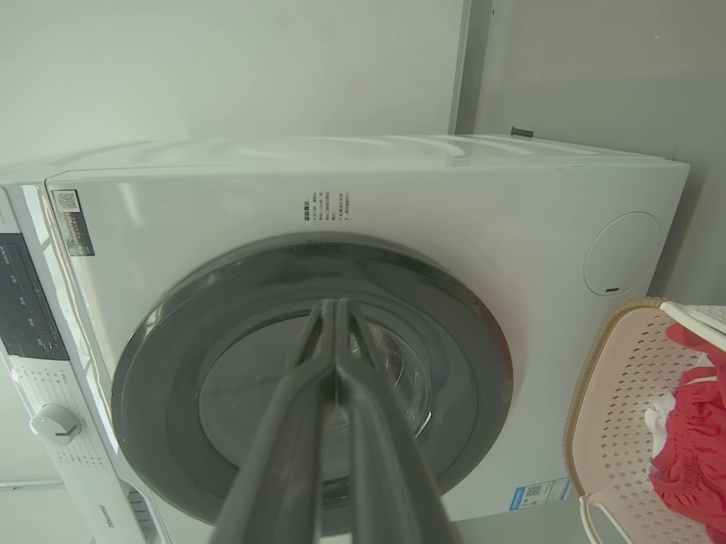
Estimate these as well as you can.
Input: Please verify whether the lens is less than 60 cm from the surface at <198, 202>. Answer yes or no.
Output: yes
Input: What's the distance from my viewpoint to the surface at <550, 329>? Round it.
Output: 49 cm
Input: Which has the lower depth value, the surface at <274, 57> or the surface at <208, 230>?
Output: the surface at <208, 230>
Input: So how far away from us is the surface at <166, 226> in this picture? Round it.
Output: 37 cm
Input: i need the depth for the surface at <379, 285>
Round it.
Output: 40 cm
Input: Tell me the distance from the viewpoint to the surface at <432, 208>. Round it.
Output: 40 cm
